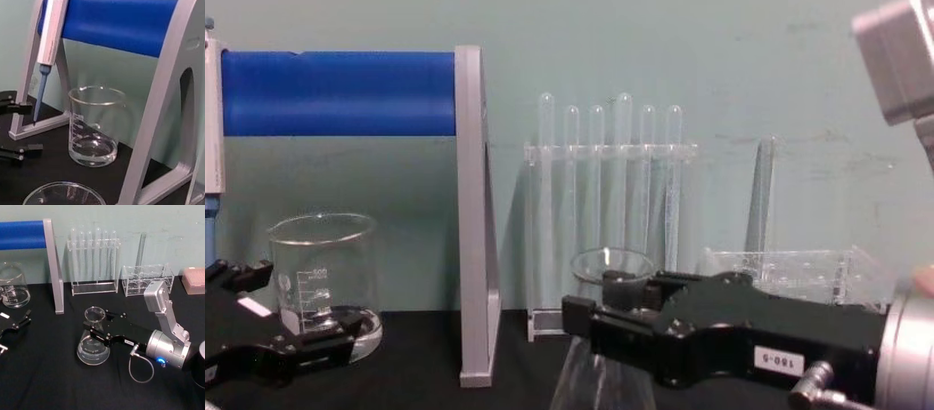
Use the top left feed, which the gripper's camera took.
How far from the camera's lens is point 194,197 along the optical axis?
43.0 centimetres

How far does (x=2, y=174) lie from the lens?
0.45 metres

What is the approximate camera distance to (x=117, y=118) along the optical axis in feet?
1.62

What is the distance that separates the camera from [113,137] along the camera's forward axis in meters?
0.51

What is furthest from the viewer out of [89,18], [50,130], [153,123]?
[50,130]

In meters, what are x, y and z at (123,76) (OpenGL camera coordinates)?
(0.037, 0.047, -0.571)

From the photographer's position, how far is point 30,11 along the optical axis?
730mm

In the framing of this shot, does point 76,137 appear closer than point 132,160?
No

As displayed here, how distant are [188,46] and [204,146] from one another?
127 millimetres

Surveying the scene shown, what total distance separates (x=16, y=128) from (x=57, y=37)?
0.655 ft

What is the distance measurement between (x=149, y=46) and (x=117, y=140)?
0.20 m

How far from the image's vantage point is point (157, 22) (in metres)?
0.38

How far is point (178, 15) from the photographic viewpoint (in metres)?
0.35

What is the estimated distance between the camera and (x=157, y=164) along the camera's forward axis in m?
0.53

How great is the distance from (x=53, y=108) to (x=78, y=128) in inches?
10.75

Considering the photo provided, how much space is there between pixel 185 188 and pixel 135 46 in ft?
0.76

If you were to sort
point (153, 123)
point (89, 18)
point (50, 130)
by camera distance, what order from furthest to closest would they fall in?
point (50, 130) > point (89, 18) > point (153, 123)

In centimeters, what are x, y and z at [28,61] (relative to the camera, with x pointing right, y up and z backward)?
(-13.6, 7.7, -53.6)

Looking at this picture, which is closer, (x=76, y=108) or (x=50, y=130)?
(x=76, y=108)

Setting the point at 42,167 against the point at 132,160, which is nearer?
the point at 132,160

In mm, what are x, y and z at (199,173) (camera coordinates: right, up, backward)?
(126, -95, -413)

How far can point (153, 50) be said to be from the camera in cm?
37.7

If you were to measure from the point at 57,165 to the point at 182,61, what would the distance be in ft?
0.86
